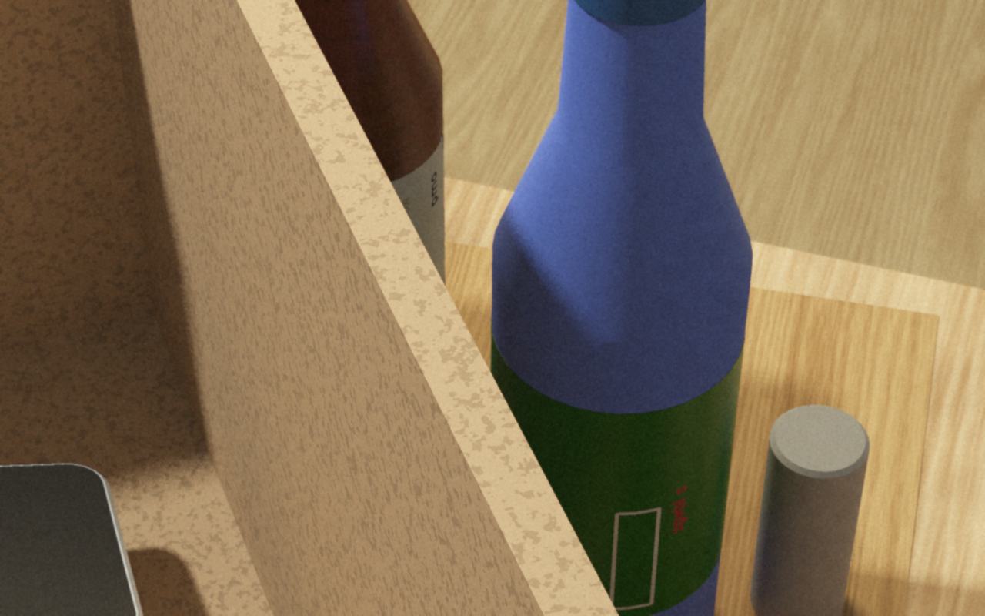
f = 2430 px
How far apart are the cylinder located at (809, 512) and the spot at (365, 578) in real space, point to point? roughly 15.0 centimeters
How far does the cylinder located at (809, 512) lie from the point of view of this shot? roughly 61.8 centimeters
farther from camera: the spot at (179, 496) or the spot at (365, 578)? the spot at (179, 496)
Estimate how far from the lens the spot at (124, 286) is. roughly 72.5 centimeters
